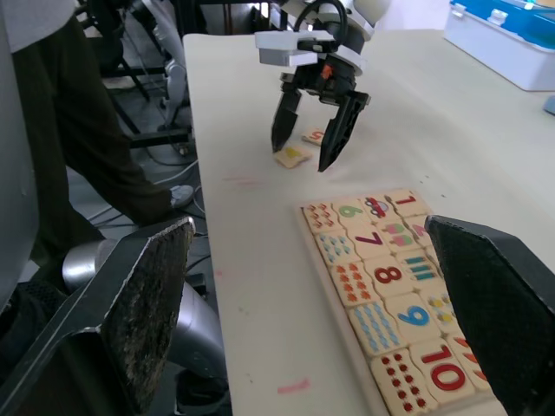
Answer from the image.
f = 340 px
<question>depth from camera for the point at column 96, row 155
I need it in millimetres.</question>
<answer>951 mm.</answer>
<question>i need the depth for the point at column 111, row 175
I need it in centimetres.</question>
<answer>103.5 cm.</answer>
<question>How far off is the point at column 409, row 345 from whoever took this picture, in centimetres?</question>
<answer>22.1 cm.</answer>
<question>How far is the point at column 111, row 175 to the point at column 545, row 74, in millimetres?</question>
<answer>1062 mm.</answer>
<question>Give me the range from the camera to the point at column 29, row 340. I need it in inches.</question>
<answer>10.9 in.</answer>
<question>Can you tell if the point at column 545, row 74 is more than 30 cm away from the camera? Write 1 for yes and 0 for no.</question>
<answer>1</answer>
